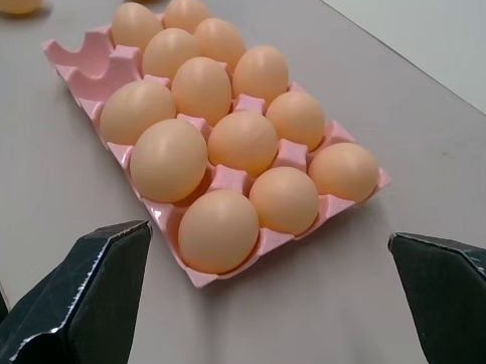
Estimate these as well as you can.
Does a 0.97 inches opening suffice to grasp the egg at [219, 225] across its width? no
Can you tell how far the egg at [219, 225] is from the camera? 7.6 inches
